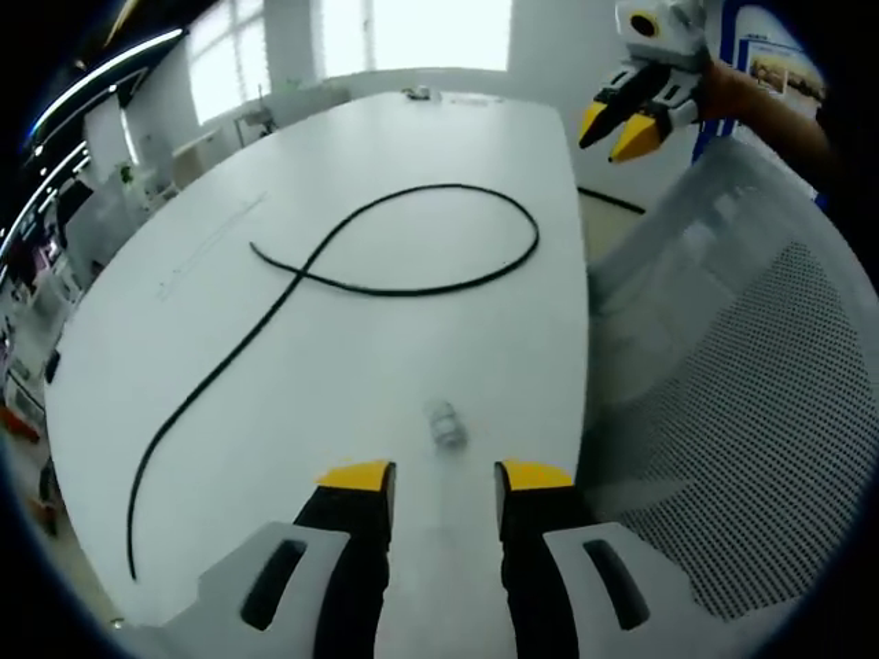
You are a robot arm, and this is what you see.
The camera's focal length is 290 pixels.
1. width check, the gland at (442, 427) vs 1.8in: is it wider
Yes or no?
no
